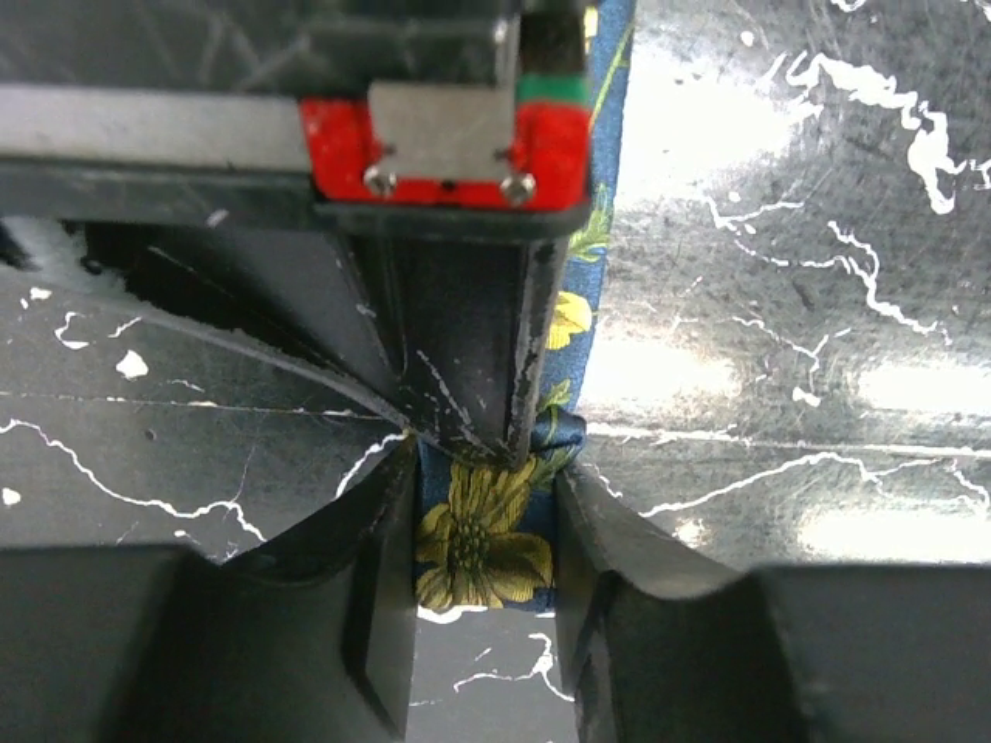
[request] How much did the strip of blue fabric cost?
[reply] Can't tell from the photo
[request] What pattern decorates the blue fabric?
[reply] Yellow flowers with green leaves
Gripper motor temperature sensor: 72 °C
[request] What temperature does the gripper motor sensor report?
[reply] The gripper motor sensor reports 72 °C.
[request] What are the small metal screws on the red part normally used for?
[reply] Fastening parts together
[request] What's the distance from the claw tips to the fabric seen at (480, 550) (centimeters)?
[reply] ~2.9 centimeters
